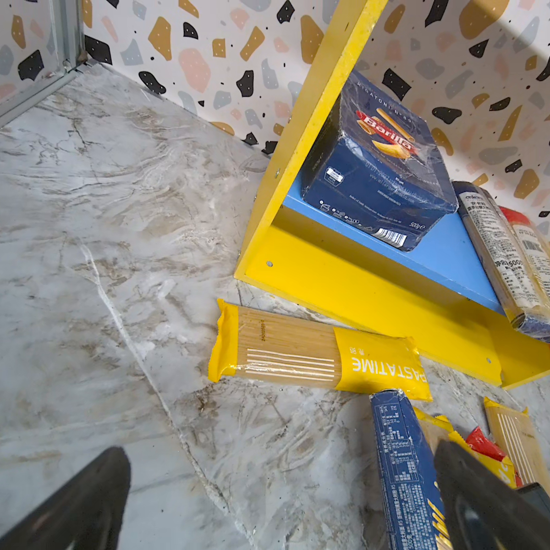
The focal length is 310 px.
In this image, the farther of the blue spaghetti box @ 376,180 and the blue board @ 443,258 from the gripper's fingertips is the blue board.
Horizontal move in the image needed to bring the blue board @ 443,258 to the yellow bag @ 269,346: left.
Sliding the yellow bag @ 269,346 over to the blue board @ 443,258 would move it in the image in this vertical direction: up.
